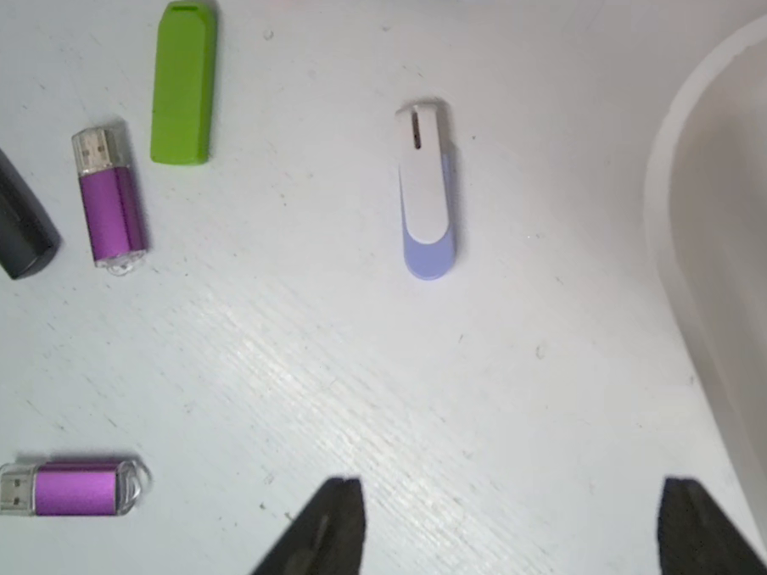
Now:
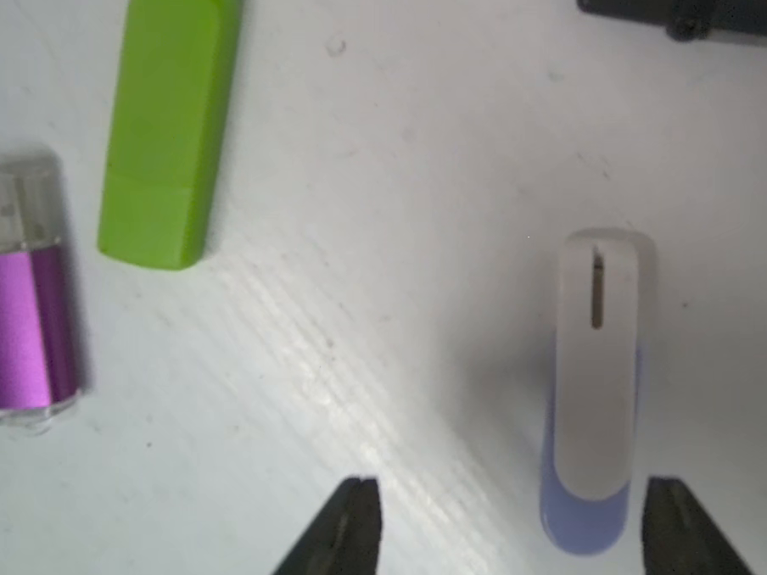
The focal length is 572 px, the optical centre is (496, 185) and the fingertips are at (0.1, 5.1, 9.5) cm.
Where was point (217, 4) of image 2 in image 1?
[203, 20]
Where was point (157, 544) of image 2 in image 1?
[194, 335]
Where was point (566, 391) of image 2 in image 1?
[407, 186]
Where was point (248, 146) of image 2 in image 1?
[227, 94]
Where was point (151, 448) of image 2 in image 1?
[187, 276]
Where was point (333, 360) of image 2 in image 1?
[285, 205]
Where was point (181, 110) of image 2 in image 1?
[189, 76]
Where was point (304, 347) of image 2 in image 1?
[268, 200]
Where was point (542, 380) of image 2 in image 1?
[396, 186]
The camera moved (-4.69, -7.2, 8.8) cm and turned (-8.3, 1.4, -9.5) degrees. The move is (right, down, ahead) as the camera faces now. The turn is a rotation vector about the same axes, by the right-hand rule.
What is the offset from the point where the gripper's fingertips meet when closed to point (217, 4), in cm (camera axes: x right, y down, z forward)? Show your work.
Same point in image 1: (203, 20)
Lens distortion: small
Without the rotation = (203, 20) rotated by (8.3, -1.4, 9.5) degrees = (207, -129)
Parallax in y = -129 - 4 = -133 px
Pixels from centre = -129 - 185 = -314 px
Depth = (focal length × move down - pixels from centre × move ahead) / parallax = (572 × (-7.2) - (-314) × 8.8) / (-133) = (-4118.4 - (-2763.2)) / (-133) = -1355.2 / (-133) = 10.2 cm
Right of the camera ≈ -5.0 cm
Down from the camera ≈ -3.0 cm
From the fingertips = (right, down, depth) - fingertips = (-5.0, -3.0, 10.2) - (0.1, 5.1, 9.5) = (-5.1, -8.1, 0.7) cm
Is that point where the fingertips would close? no
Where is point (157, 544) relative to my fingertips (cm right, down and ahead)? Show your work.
Same point in image 1: (194, 335)
Lens distortion: small
Without the rotation = (194, 335) rotated by (8.3, -1.4, 9.5) degrees = (169, 199)
Parallax in y = 199 - 544 = -345 px
Pixels from centre = 199 - 185 = 14 px
Depth = (focal length × move down - pixels from centre × move ahead) / parallax = (572 × (-7.2) - 14 × 8.8) / (-345) = (-4118.4 - 123.2) / (-345) = -4241.6 / (-345) = 12.3 cm
Right of the camera ≈ -7.3 cm
Down from the camera ≈ 7.2 cm
From the fingertips = (right, down, depth) - fingertips = (-7.3, 7.2, 12.3) - (0.1, 5.1, 9.5) = (-7.4, 2.1, 2.8) cm
Is that point where the fingertips would close? no
